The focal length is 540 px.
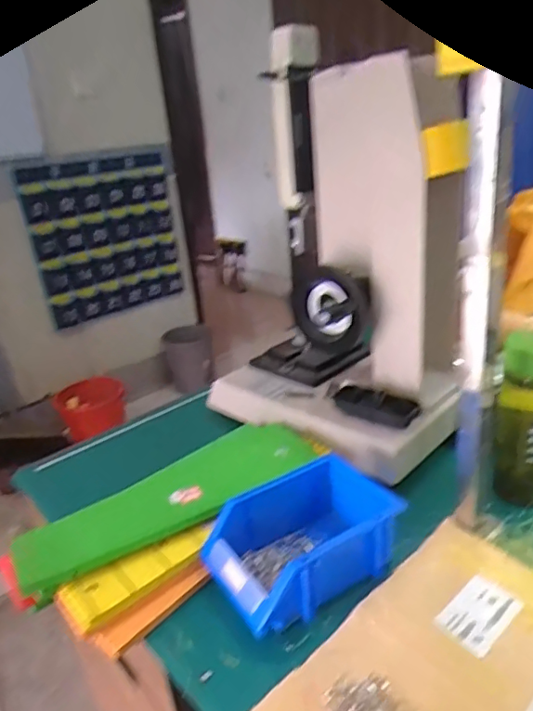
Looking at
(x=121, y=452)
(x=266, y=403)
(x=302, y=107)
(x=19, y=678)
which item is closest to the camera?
(x=302, y=107)

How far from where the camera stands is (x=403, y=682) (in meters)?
0.442

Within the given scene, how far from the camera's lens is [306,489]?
619 millimetres

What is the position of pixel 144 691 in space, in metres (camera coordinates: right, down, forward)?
(-0.281, 0.774, 1.235)

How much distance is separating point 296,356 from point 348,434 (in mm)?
231

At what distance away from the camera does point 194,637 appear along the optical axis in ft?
1.662

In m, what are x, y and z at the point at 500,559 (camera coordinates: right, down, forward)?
(0.240, 0.210, 0.553)

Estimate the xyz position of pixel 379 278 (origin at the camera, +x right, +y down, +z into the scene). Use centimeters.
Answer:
(14.8, -10.0, 70.4)

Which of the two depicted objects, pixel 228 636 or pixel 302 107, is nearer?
pixel 228 636

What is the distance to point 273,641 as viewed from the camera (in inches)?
19.64

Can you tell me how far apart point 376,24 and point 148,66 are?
2000 mm

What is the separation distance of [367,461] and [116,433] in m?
0.464

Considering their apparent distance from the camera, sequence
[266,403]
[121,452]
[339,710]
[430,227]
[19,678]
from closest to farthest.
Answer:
1. [339,710]
2. [430,227]
3. [266,403]
4. [121,452]
5. [19,678]

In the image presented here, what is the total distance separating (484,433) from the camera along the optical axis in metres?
0.548

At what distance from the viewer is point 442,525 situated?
0.595m

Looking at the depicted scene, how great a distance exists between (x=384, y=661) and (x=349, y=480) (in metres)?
0.215

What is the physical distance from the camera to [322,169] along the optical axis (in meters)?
0.734

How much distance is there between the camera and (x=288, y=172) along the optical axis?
76.9cm

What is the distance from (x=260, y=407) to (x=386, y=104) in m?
0.451

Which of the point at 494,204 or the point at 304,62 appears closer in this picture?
the point at 494,204

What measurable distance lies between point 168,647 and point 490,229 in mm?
472

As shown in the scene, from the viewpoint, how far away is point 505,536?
1.898 ft
